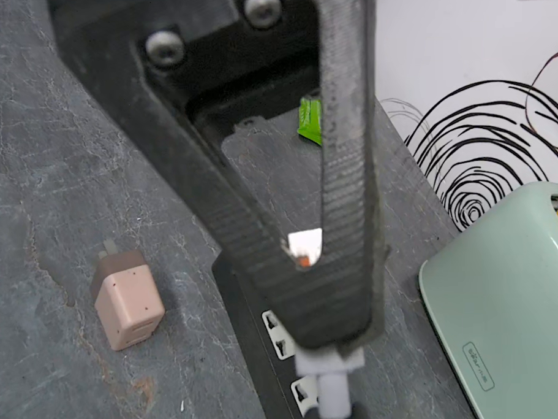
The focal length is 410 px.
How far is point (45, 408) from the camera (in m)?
0.226
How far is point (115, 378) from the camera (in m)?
0.253
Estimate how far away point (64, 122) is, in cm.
34.2
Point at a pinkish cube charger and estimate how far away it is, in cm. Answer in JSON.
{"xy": [127, 298], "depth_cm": 24.4}
